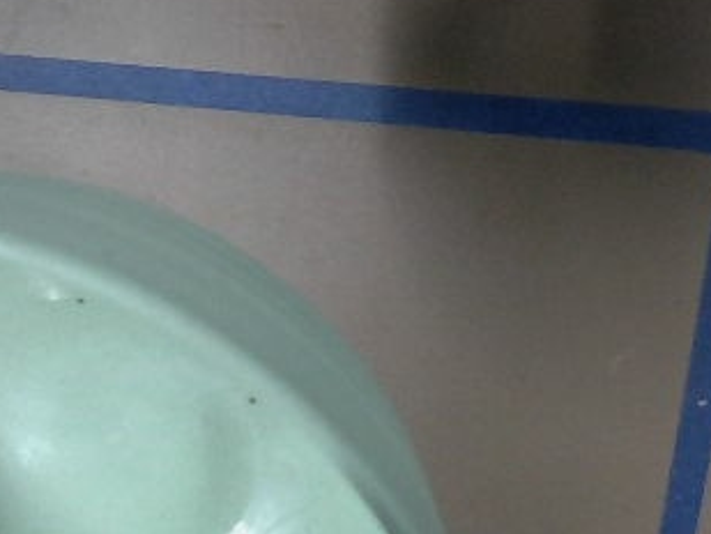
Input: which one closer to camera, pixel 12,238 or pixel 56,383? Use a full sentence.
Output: Of pixel 12,238 and pixel 56,383, the one in front from the camera's view is pixel 12,238.
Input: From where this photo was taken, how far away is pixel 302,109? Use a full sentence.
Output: The distance from the camera to pixel 302,109 comes out to 27.2 cm.
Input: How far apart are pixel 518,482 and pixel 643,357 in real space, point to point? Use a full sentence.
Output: Pixel 643,357 lies at a distance from pixel 518,482 of about 5.3 cm.
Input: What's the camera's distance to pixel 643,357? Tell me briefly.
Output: The camera sees pixel 643,357 at a depth of 28.1 cm.
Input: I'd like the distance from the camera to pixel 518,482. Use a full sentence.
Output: From where the picture was taken, pixel 518,482 is about 30.5 cm away.
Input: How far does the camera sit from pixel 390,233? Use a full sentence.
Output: From where the picture was taken, pixel 390,233 is about 28.1 cm away.
